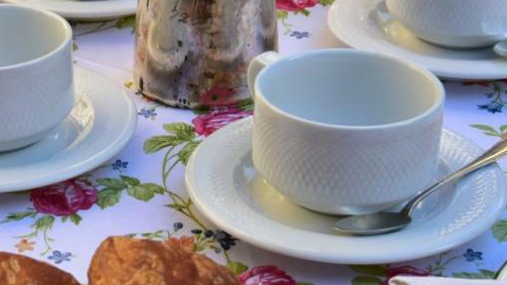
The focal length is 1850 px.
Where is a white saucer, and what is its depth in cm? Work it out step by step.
Pixel: (313, 229)
Edge pixels: (186, 192), (499, 214)
Span in the image = sqrt((499 - 186)^2 + (214 - 192)^2) = 314 px
Physical span: about 17.0 cm
Distance from the camera = focal length * physical span / span in the image = 1850 * 17.0 / 314 = 100.2 cm
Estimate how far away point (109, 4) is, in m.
1.266
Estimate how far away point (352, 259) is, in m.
0.956
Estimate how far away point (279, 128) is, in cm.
98.3
